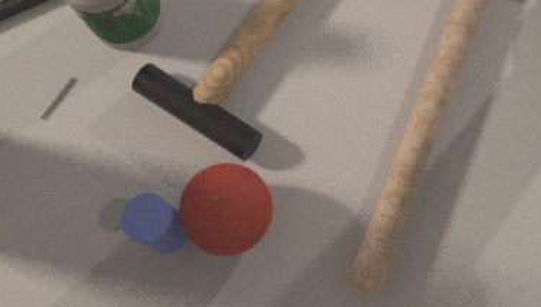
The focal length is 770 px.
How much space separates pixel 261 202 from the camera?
1.856ft

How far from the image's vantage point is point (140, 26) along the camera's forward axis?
0.64m

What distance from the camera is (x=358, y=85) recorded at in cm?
63.2

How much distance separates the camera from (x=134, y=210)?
56.8cm

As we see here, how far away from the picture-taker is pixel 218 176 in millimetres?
566

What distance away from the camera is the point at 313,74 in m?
0.64

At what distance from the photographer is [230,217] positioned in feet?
1.82

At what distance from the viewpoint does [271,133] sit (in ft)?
2.07

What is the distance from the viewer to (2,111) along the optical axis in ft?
2.20
